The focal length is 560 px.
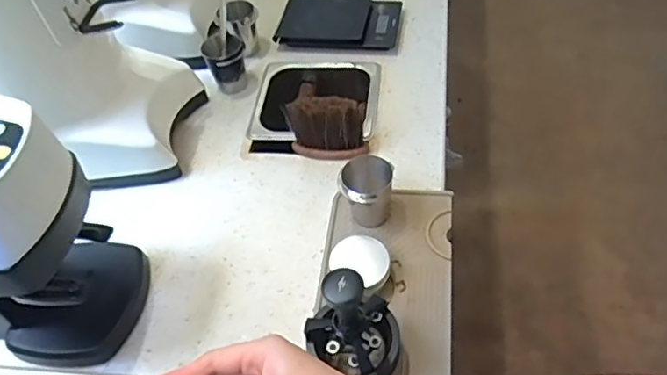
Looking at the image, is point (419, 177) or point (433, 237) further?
point (419, 177)

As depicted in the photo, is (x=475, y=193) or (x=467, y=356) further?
(x=475, y=193)

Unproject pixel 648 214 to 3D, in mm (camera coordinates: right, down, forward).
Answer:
(905, 78, 1562)

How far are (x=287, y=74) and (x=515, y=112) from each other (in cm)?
122.2

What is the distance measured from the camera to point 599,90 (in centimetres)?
182.8

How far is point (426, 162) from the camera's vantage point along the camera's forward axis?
0.705m

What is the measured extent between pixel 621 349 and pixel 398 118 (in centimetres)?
96.1

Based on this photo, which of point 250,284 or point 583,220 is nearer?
point 250,284

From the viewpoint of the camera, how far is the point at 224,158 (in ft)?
2.457

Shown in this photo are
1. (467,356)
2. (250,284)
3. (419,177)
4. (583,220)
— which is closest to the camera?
(250,284)

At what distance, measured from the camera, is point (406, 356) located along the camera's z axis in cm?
54.5

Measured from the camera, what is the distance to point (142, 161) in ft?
2.300

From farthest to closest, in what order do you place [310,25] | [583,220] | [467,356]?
[583,220], [467,356], [310,25]

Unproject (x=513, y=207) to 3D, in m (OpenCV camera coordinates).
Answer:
(0.540, 0.060, 1.649)

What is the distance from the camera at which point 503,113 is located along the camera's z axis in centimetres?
185.8

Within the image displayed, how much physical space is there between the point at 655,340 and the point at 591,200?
1.497ft

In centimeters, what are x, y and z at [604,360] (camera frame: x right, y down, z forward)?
(65.0, 41.5, 130.9)

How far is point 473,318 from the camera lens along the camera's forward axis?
1407 mm

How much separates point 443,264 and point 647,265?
44.41 inches

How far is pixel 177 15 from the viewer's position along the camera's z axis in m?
0.815

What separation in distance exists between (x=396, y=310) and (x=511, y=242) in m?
1.083

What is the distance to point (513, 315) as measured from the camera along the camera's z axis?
141.1 cm

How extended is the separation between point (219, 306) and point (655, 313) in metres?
1.205
